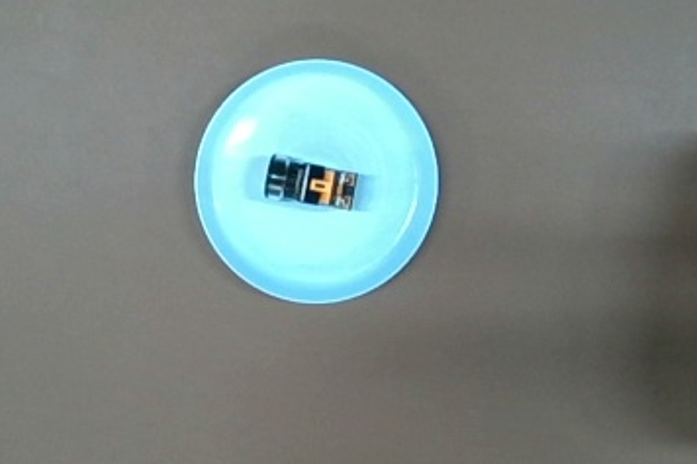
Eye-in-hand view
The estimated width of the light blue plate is 0.19m.
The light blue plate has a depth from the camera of 0.59m.
